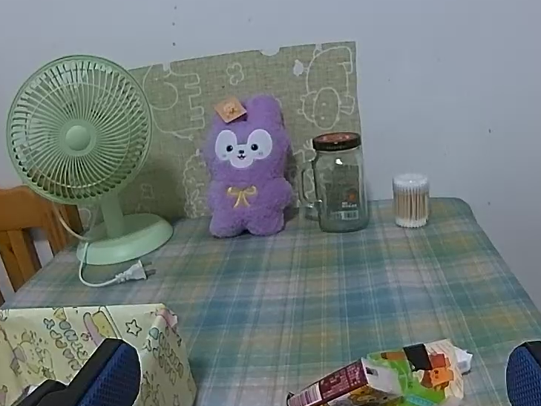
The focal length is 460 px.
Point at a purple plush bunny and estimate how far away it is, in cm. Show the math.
Location: (245, 151)
Edge pixels: (244, 116), (253, 234)
Size in the image = sqrt((253 - 244)^2 + (234 - 116)^2) = 118 px
True size ≈ 18.7 cm
Depth = focal length * true size / size in the image = 460 * 18.7 / 118 = 72.9 cm
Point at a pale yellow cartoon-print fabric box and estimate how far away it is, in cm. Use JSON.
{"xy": [18, 349], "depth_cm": 35.7}
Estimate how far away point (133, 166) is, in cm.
62.8
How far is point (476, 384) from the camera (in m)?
0.36
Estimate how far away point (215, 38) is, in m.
0.71
